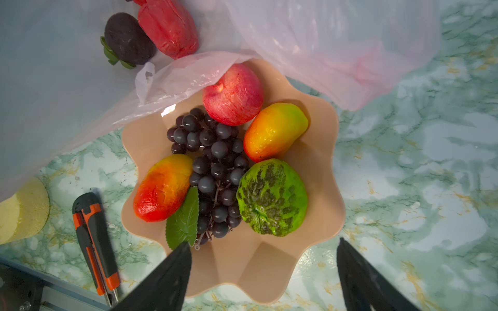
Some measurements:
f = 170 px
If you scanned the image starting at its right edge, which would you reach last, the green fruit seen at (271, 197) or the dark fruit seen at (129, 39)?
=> the dark fruit
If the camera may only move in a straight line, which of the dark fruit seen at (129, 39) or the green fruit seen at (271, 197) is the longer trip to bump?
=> the dark fruit
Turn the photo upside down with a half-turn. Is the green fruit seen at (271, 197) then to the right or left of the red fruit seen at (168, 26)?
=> left
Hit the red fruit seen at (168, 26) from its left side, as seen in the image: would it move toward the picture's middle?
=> yes
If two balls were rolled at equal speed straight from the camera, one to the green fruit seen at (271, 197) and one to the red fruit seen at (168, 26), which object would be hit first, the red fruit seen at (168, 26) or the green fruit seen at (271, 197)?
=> the green fruit
